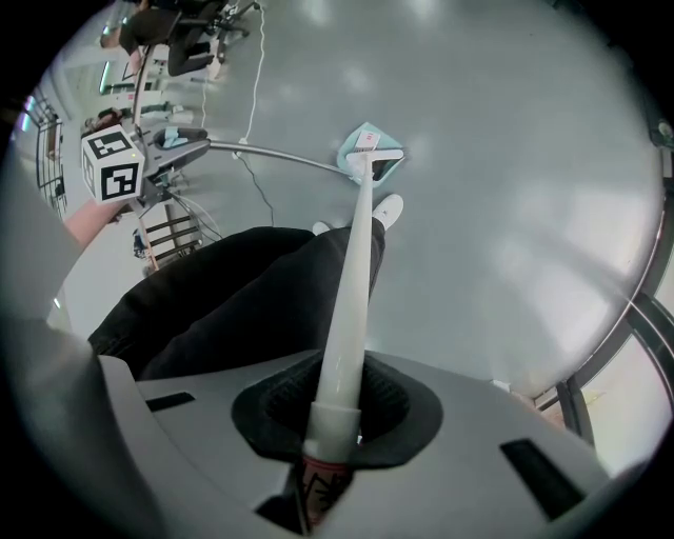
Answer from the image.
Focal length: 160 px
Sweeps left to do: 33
Query: The spot at [368, 123] — depth?
Result: 576 mm
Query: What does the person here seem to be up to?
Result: They seem to be sweeping something up off the floor using hand-held grippers.
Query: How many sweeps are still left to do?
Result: There are 33 sweeps left to do.
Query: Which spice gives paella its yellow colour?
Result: Saffron
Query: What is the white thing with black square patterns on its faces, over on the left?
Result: A cube with printed markers
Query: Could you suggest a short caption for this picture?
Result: Cleaning up a grey floor
Query: Tell me the distance from the viewpoint to the pan at [369, 146].
Result: 621 mm
